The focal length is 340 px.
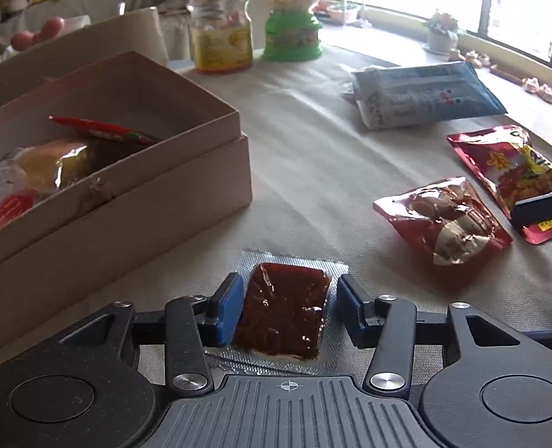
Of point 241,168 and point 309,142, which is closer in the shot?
point 241,168

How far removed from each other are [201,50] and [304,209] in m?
0.289

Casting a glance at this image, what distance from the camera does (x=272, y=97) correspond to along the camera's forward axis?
0.332m

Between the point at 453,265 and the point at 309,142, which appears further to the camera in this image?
the point at 309,142

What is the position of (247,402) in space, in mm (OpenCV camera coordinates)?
(-6, 34, 57)

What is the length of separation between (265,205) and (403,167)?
0.110 meters

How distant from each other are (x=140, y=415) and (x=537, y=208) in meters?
0.234

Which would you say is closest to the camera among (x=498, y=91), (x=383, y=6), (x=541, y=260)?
(x=541, y=260)

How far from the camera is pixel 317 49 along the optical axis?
421 millimetres

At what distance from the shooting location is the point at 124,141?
0.215 metres

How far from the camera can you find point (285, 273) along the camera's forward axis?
17.1cm

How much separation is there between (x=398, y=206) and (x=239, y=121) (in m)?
0.105

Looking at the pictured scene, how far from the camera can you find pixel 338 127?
284mm

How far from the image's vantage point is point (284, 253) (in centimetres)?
18.8

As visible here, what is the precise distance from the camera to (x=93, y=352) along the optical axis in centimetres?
6.6

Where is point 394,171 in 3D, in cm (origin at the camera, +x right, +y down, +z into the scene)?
(8.9, -3.9, 23.6)

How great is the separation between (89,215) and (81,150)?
0.090 m

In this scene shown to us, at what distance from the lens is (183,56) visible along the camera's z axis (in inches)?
51.98

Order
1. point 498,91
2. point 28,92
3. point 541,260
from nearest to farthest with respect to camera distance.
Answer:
point 541,260
point 28,92
point 498,91

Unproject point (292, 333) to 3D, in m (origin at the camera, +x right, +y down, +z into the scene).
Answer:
(0.007, 0.052, 0.151)

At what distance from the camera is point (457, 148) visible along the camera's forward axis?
9.75 inches

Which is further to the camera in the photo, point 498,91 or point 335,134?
point 498,91

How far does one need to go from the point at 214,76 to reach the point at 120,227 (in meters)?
0.292
